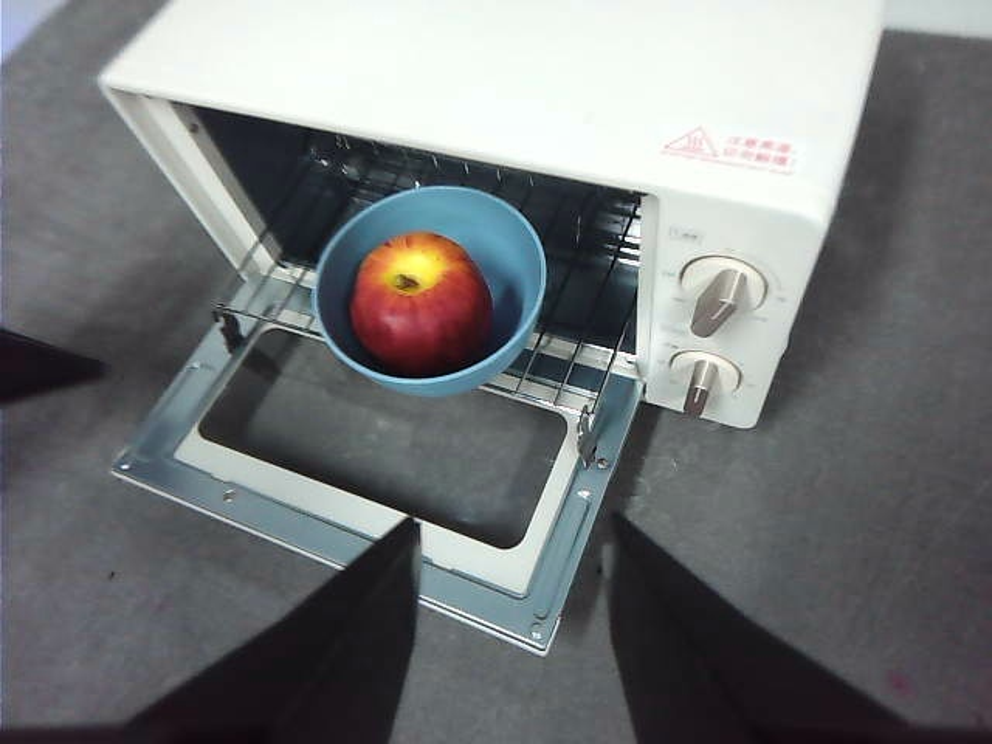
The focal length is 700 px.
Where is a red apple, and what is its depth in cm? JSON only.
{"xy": [419, 303], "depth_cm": 33.4}
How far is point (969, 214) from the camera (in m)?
0.496
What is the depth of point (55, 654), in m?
0.415
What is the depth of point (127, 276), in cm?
56.7
